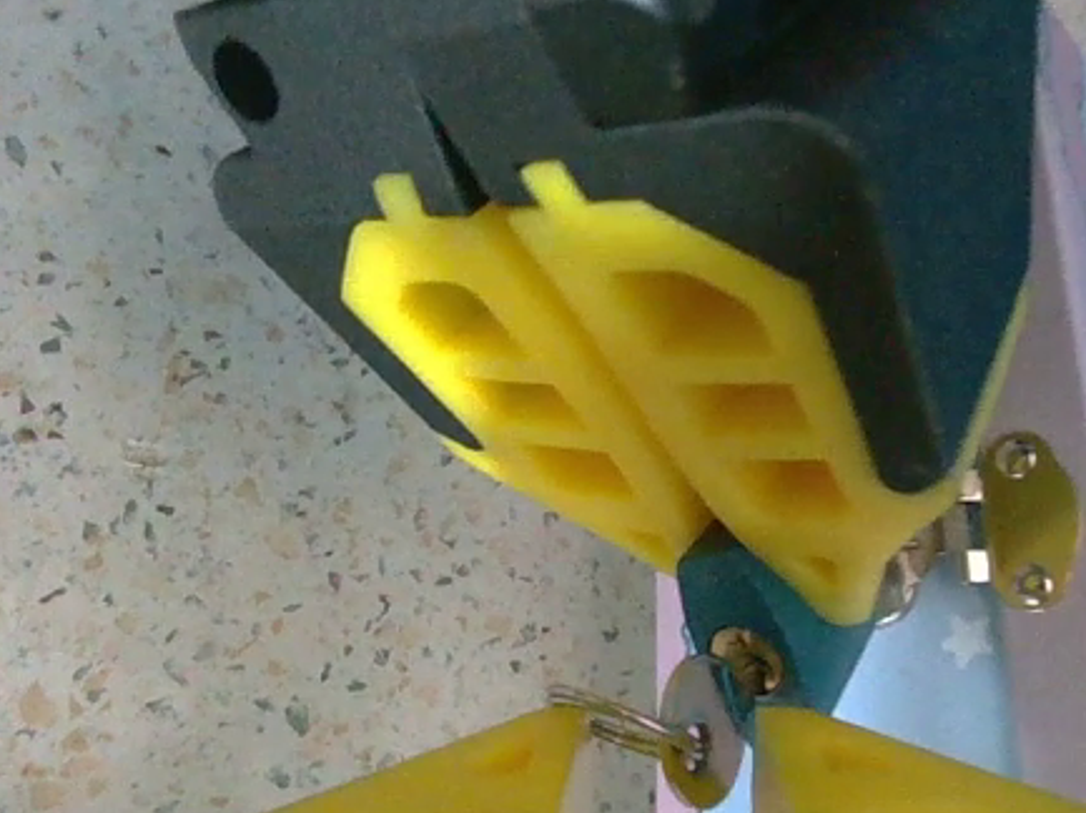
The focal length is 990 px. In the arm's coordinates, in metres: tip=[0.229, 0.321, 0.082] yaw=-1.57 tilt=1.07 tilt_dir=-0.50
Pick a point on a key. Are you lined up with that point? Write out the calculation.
Key: pixel (703, 746)
Spot straight below the gripper: (672, 756)
Gap right in the image ≈ 0.004 m
Gap up in the image ≈ 0.001 m
Image right, in the arm's axes = (cos(yaw), sin(yaw)) = (cos(-1.57), sin(-1.57)) = (0.001, -1.000)
Image up, in the arm's axes = (-sin(yaw), cos(yaw)) = (1.000, 0.001)
Move = gap right · image right + gap up · image up = 0.004 · (0.001, -1.000) + 0.001 · (1.000, 0.001) = (0.001, -0.004) m
New position = tip + move = (0.229, 0.321) + (0.001, -0.004) = (0.230, 0.317) m
Distance to move = √(0.001² + (-0.004)²) = 0.004 m
Lined up (within 0.02 m)? 0.004 < 0.02, so yes
